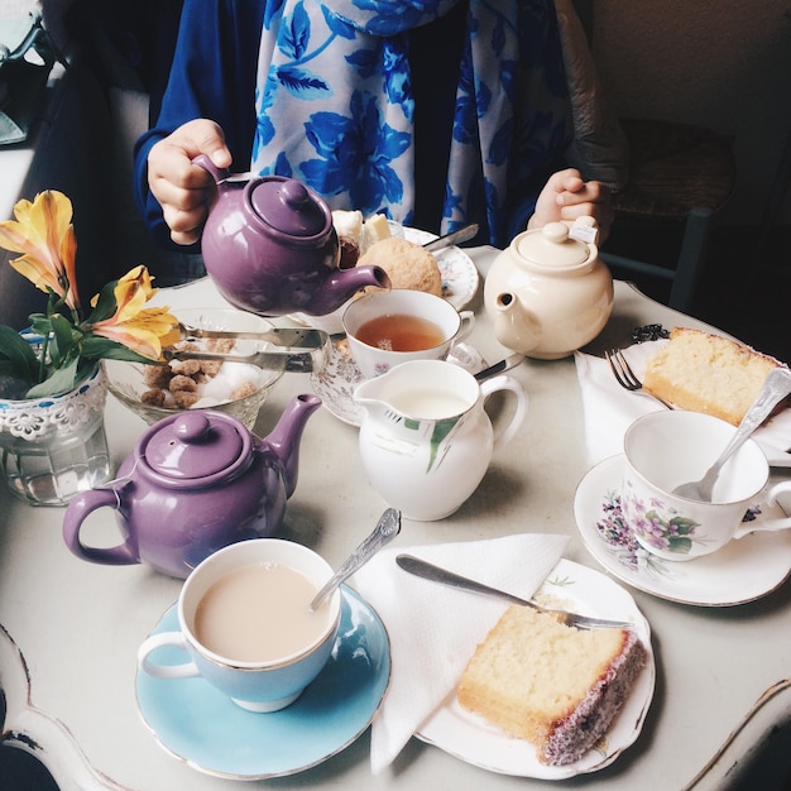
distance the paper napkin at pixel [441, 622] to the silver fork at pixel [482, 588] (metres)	0.032
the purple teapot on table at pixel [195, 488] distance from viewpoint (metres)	0.731
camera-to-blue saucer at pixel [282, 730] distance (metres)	0.676
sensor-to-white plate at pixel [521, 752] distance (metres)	0.678
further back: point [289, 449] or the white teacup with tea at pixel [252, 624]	point [289, 449]
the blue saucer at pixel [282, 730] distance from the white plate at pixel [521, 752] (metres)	0.130
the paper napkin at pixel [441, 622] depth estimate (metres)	0.742
